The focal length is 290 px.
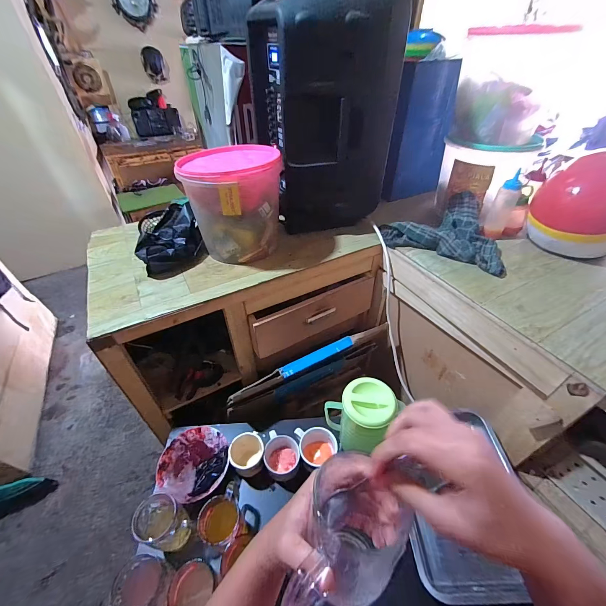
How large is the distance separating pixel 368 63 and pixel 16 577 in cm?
214.6

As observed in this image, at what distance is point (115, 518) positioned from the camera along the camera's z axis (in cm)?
128.6

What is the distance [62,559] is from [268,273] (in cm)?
149.4

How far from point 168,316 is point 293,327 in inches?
13.43

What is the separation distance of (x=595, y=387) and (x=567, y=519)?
0.366 metres

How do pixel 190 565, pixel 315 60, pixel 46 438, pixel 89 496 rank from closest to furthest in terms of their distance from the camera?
pixel 190 565, pixel 315 60, pixel 89 496, pixel 46 438

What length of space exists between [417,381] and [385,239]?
48.1 cm

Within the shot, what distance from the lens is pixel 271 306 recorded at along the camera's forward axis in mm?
807

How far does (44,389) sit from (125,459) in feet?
2.515

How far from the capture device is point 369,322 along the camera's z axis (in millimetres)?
1031

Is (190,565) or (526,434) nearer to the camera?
(190,565)

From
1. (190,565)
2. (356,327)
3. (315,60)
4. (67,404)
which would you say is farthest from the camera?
(67,404)

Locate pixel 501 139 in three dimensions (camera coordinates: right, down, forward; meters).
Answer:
(0.542, -0.445, 0.794)

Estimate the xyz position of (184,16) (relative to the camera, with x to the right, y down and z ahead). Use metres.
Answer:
(-0.534, -1.286, 1.307)

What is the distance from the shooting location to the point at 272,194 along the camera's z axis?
73.2 centimetres

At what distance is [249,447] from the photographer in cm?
71.9

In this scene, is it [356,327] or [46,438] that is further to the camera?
[46,438]

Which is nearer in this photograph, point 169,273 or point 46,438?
point 169,273

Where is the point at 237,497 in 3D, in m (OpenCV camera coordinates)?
(-0.139, 0.415, 0.623)

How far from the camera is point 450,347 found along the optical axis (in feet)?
2.635

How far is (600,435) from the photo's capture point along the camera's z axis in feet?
2.308

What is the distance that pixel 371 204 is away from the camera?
91.6cm

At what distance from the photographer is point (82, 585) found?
1142 millimetres
